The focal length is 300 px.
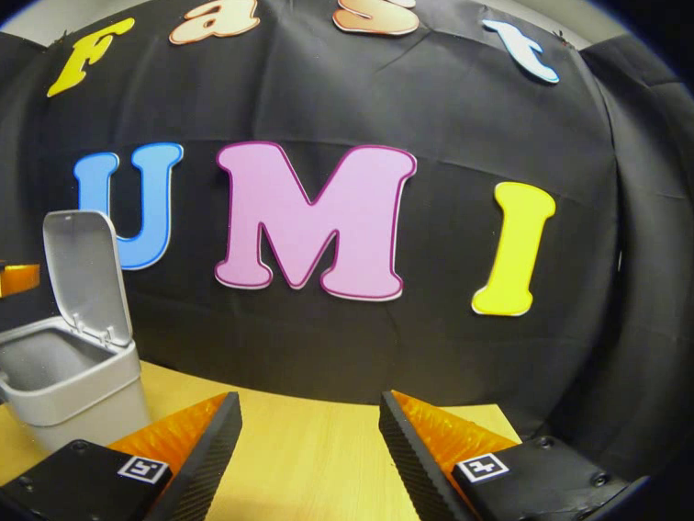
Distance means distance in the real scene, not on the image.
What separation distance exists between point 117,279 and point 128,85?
0.601 meters

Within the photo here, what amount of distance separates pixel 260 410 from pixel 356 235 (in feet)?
1.608

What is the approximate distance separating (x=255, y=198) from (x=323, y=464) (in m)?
0.580

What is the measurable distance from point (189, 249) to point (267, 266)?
0.170m

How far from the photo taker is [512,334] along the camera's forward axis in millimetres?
582

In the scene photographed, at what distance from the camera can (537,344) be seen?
0.596m

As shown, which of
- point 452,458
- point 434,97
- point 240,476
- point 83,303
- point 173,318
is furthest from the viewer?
point 173,318

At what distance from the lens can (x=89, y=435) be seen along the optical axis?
6.89 inches

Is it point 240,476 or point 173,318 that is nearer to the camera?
point 240,476

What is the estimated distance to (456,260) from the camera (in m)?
0.528

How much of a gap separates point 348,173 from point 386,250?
165 millimetres

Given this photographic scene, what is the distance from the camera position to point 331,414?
59.6cm

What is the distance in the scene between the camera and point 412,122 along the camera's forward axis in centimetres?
48.2

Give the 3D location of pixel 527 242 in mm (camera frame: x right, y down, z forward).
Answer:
(374, -47, 526)

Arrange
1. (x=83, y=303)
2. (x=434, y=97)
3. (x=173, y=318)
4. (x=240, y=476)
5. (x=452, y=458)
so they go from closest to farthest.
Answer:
(x=452, y=458), (x=83, y=303), (x=240, y=476), (x=434, y=97), (x=173, y=318)

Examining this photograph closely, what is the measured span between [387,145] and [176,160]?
40.6 cm

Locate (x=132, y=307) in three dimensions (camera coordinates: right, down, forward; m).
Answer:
(-0.519, 0.127, 0.571)

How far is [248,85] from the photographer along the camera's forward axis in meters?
0.466

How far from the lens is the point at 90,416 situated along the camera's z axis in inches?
7.28

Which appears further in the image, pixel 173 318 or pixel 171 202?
pixel 173 318

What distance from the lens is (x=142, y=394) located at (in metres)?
0.282

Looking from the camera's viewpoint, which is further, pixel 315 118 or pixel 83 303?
pixel 315 118

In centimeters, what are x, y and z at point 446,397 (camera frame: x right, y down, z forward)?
(26.3, 37.8, 63.6)
